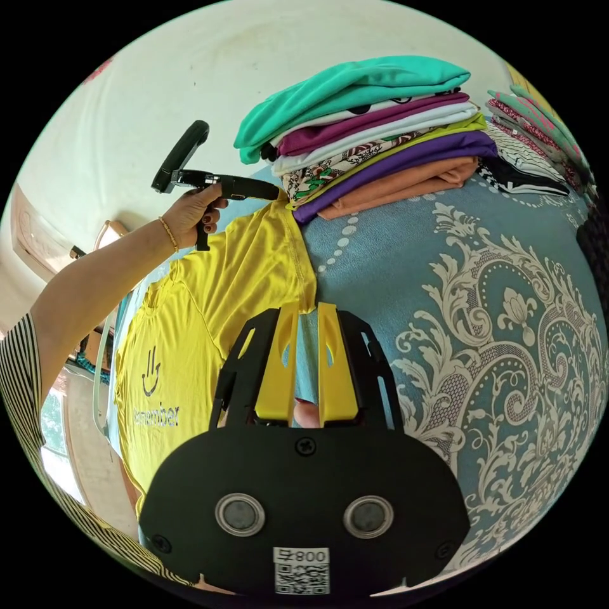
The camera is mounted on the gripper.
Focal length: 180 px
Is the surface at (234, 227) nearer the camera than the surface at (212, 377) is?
No.
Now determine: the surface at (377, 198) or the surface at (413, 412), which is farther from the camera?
The surface at (377, 198).
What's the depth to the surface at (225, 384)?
Roughly 0.068 m.
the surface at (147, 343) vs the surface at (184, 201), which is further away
The surface at (147, 343).
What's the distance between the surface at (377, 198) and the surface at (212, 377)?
Roughly 0.353 m.
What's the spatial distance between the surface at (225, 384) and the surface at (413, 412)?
Roughly 0.152 m.
